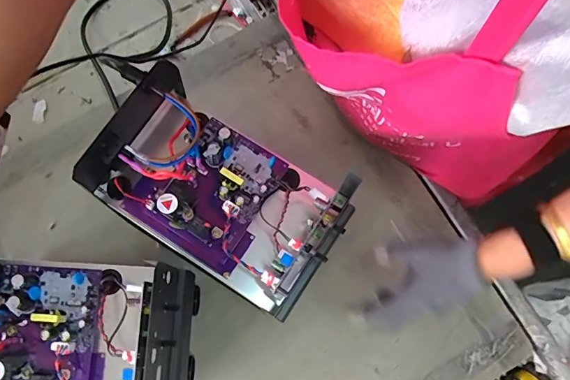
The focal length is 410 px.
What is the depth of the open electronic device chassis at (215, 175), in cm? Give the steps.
Endpoints: (104, 61), (352, 214)
Actual span ≈ 30.3 cm
Span in the image = √((352 - 104)² + (214 - 61)²) = 291 px
Distance from the camera = focal length × actual span / span in the image = 410 × 30.3 / 291 = 42.7 cm
